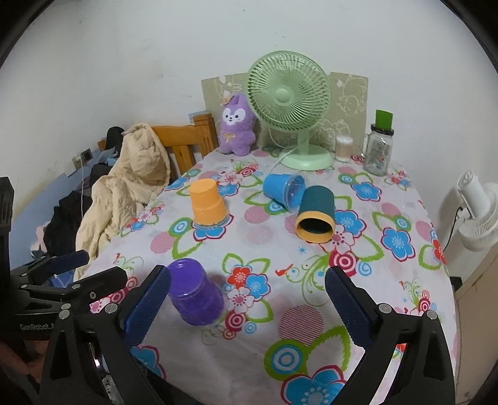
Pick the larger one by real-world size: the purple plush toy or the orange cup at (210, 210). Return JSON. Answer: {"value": "purple plush toy"}
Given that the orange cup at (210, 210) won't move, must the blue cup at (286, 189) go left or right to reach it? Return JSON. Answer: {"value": "left"}
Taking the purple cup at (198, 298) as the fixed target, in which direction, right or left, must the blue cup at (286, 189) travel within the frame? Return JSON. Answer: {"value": "left"}
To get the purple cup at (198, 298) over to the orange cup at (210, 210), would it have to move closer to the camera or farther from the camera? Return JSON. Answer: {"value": "farther"}
